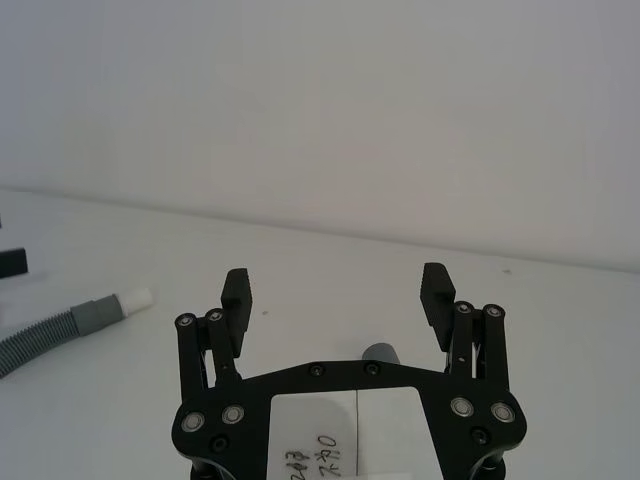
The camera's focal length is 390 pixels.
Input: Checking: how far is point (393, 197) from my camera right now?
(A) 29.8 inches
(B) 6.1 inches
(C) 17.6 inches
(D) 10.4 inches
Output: (C) 17.6 inches
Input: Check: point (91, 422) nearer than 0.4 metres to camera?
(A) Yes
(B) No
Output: (A) Yes
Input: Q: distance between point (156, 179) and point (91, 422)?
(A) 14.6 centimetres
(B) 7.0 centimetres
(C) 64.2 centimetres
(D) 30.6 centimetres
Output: (D) 30.6 centimetres
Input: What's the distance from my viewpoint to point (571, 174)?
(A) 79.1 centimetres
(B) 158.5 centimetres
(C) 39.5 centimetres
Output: (C) 39.5 centimetres
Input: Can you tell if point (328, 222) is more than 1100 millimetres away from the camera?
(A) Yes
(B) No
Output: (B) No
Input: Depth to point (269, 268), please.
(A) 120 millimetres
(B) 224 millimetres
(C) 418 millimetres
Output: (C) 418 millimetres
